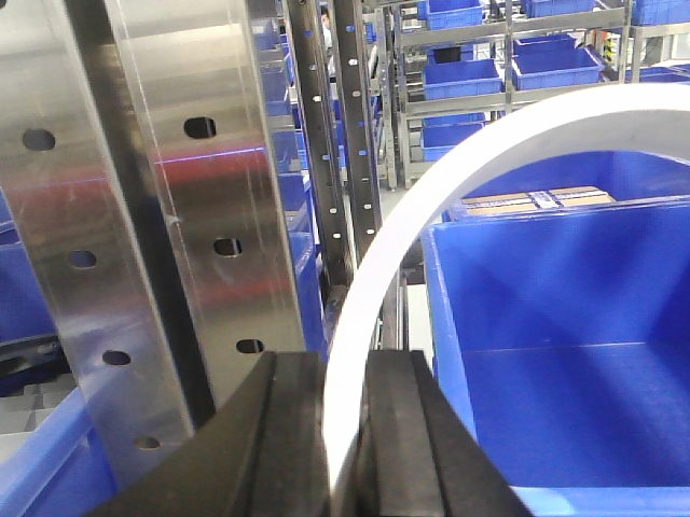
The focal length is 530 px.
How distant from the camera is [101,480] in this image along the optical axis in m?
0.325

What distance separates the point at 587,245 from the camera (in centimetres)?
56.0

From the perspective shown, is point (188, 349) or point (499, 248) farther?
point (499, 248)

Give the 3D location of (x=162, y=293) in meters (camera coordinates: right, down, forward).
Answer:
(-0.074, 0.027, 0.229)

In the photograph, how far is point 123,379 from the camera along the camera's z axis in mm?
245

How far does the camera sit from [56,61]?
18.6 centimetres

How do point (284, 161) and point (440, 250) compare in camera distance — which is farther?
point (440, 250)

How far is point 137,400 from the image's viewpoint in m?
0.251

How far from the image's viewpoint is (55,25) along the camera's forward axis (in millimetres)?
182

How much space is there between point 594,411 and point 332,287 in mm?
466

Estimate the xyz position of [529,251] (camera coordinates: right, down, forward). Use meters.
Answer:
(0.207, 0.022, 0.571)

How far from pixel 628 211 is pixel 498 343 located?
0.192m

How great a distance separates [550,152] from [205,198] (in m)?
0.132

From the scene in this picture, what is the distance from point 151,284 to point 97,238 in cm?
2.8

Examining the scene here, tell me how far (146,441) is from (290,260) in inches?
5.09

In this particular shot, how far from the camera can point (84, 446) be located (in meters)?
0.308

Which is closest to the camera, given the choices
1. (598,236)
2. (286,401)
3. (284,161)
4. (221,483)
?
(221,483)

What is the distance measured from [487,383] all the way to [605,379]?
11.1cm

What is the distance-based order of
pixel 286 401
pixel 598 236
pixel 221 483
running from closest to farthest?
pixel 221 483 < pixel 286 401 < pixel 598 236

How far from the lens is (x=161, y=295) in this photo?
22.8 centimetres

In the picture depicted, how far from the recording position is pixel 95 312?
22.9 cm

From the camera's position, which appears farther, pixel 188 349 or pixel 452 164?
pixel 188 349

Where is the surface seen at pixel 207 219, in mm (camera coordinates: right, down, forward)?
(-50, -5, 209)
